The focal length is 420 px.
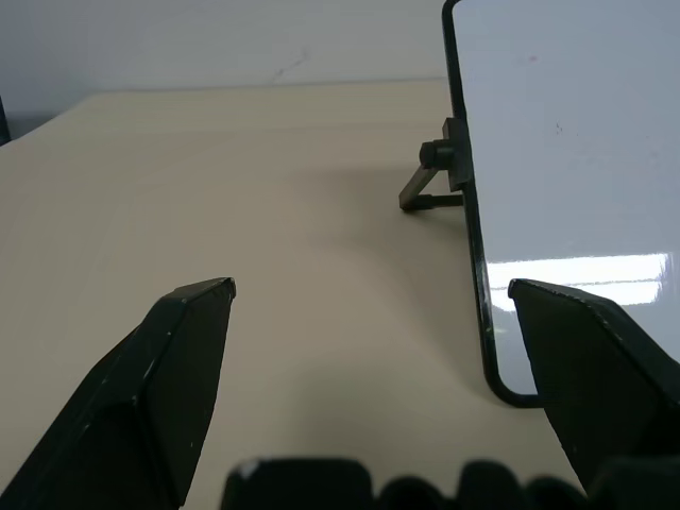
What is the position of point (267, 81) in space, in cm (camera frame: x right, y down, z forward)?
(-10.0, -24.4, 57.8)

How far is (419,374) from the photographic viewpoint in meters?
0.193

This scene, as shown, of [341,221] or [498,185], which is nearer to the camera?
[498,185]

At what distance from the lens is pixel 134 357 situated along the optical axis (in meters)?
0.064

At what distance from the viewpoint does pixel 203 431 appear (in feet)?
0.263

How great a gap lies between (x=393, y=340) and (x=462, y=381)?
0.038 meters

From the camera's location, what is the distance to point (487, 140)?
0.678 feet

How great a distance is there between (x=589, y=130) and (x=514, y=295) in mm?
147

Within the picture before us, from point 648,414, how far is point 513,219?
0.480ft

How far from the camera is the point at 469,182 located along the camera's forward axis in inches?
7.99

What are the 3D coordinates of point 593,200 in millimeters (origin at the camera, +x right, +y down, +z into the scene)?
(120, -27, 196)

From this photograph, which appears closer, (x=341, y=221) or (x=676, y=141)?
(x=676, y=141)

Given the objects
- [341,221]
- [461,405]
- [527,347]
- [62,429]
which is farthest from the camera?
[341,221]

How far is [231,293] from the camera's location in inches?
4.14

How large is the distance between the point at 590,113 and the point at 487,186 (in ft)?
0.216

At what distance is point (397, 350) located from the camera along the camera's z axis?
0.670 ft

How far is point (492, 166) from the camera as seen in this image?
0.669 feet

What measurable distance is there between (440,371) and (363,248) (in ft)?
0.329

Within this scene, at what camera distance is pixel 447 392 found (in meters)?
0.184

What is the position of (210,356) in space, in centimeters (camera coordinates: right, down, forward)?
(-2.6, 2.0, 8.5)

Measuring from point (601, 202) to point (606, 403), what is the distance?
15.7cm

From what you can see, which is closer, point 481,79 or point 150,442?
point 150,442

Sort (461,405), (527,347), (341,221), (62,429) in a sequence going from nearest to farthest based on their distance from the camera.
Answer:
(62,429) → (527,347) → (461,405) → (341,221)
